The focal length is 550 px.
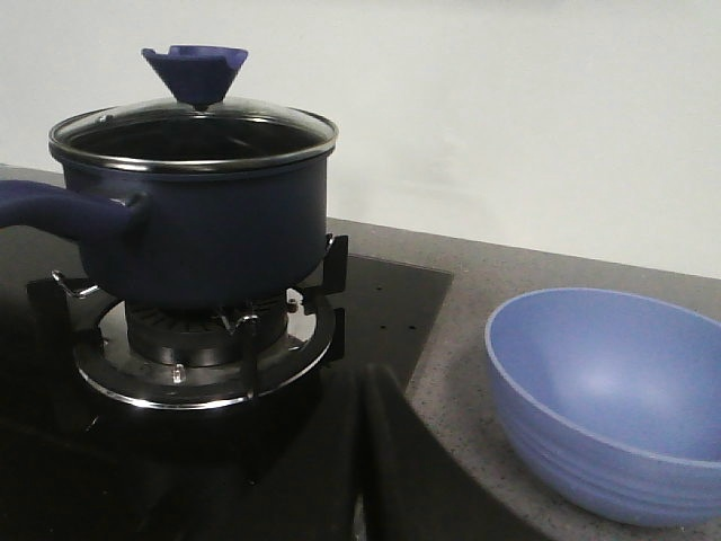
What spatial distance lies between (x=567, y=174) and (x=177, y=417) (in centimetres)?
44.0

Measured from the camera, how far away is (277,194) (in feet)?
1.01

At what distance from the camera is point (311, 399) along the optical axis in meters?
0.34

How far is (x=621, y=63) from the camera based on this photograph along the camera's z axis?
0.52 meters

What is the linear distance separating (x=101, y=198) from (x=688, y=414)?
33.7 cm

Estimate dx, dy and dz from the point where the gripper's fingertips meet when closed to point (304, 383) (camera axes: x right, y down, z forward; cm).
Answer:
(-4.0, 4.9, 24.0)

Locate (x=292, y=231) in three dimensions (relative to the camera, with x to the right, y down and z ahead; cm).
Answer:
(-4.3, -1.6, 32.6)

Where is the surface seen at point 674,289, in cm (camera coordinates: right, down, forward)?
(29.2, 2.8, 52.6)

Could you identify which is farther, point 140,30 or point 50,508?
point 140,30

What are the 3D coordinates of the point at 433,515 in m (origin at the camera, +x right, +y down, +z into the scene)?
(0.008, 0.030, 0.065)

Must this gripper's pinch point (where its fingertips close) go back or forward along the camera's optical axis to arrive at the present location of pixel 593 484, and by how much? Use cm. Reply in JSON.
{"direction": "forward", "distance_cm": 13.8}

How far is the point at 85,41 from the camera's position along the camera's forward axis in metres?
0.64

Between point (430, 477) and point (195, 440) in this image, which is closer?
point (430, 477)

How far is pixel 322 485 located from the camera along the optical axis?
7.2cm

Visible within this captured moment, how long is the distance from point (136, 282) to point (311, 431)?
0.816 ft

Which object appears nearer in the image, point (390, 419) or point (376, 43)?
point (390, 419)

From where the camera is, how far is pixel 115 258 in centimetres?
30.0

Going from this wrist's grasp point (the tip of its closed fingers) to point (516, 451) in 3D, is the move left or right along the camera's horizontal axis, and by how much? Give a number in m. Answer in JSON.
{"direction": "right", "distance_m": 0.080}

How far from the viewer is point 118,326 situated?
1.290 feet

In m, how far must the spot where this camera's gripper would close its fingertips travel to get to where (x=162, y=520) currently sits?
0.20

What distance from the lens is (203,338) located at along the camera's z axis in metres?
0.35

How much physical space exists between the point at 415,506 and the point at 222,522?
0.02 meters

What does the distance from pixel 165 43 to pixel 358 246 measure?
317 millimetres

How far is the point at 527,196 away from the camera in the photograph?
58.8 cm

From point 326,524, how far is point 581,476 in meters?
0.23

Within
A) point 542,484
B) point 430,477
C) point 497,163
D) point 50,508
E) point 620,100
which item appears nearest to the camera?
point 430,477

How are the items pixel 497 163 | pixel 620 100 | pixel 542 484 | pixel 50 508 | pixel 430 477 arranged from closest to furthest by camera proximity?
1. pixel 430 477
2. pixel 50 508
3. pixel 542 484
4. pixel 620 100
5. pixel 497 163
